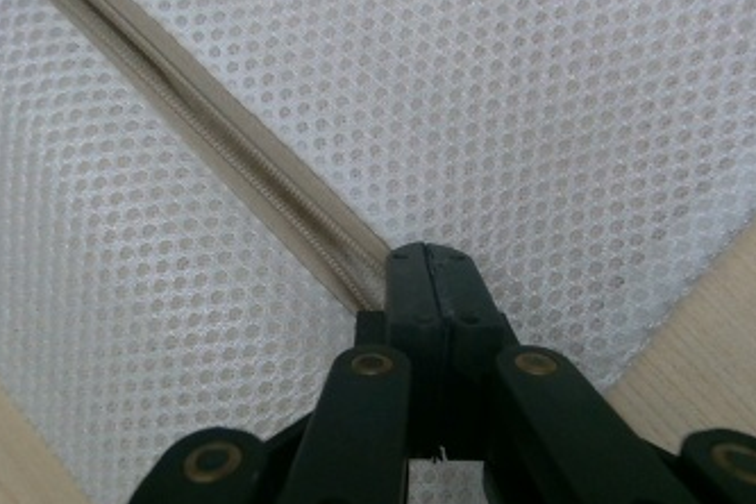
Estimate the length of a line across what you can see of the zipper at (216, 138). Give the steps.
Actual size ~ 1.6 cm
Opposite edges: (200, 155), (245, 110)
Apparent size = sqrt((245 - 200)**2 + (155 - 110)**2) = 64 px
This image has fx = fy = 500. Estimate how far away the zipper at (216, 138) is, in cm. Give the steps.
Depth = focal length * actual size / apparent size = 500 * 1.6 / 64 = 12.5 cm
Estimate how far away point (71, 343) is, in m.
0.120
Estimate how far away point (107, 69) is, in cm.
12.5
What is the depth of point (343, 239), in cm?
10.0
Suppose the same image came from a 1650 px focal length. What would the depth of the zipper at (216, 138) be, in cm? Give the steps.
Depth = focal length * actual size / apparent size = 1650 * 1.6 / 64 = 41.2 cm
